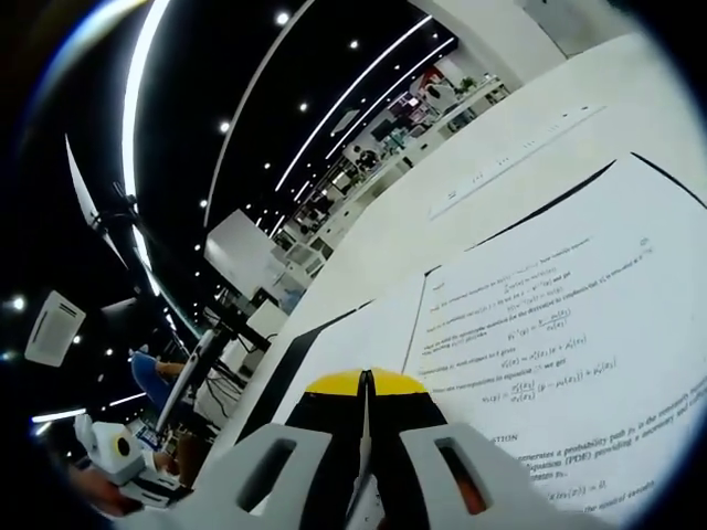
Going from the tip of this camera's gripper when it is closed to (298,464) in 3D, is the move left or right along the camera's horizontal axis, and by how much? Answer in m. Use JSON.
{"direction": "left", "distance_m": 0.021}

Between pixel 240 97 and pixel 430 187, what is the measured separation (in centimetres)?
324.7

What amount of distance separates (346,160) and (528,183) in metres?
5.715

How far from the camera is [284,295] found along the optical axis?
13.648ft

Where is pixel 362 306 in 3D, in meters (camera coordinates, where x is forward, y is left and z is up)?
(0.283, -0.001, -0.044)

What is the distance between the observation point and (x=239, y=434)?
0.886 feet

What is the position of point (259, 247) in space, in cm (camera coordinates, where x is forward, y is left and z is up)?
(439.4, 208.9, 45.2)

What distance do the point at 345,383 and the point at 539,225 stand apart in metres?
0.149

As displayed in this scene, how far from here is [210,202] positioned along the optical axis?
11.397 ft

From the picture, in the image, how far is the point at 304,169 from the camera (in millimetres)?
5307

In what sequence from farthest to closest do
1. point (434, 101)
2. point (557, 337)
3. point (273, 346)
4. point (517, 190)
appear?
point (434, 101) > point (273, 346) > point (517, 190) > point (557, 337)

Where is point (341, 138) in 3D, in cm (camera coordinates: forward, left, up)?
(532.6, 52.5, 339.3)

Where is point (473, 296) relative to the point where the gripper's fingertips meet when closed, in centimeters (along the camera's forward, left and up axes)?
(0.6, -6.4, 4.6)

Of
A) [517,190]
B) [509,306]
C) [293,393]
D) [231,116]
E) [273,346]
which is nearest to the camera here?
[509,306]

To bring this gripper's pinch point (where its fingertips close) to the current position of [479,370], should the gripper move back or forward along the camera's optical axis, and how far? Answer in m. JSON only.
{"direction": "back", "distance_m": 0.034}

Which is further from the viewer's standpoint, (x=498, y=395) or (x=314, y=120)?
(x=314, y=120)

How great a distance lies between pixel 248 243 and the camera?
431.9 centimetres

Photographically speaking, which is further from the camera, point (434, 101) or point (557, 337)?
point (434, 101)

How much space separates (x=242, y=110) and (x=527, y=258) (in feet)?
10.545

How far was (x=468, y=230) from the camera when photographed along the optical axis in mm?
207

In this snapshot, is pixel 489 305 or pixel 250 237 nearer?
pixel 489 305

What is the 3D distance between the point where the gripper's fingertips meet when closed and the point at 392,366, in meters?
0.026

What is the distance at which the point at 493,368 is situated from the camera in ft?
0.283

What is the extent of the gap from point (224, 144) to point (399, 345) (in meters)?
3.490

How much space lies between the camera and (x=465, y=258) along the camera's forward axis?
0.543 ft

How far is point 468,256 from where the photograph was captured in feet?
0.536

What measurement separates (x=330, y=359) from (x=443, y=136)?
7.218ft
